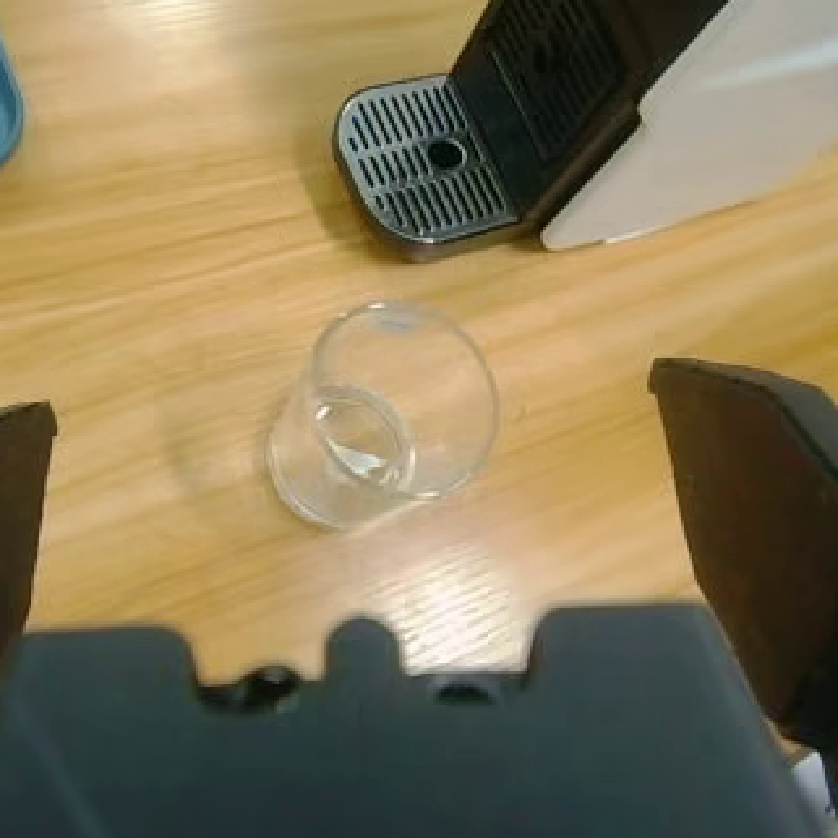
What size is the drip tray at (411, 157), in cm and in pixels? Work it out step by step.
True size ~ 8.4 cm
Edge pixels: (375, 86), (455, 242)
Size in pixels = sqrt((455 - 375)**2 + (242 - 86)**2) = 175 px
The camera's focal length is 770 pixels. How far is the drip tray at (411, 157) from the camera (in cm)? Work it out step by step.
Distance = focal length * true size / size in pixels = 770 * 8.4 / 175 = 37.0 cm
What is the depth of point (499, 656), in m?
0.338
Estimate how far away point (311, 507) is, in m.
0.318
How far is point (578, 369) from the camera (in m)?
0.388
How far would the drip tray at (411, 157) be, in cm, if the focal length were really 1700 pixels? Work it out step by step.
Distance = focal length * true size / size in pixels = 1700 * 8.4 / 175 = 81.6 cm
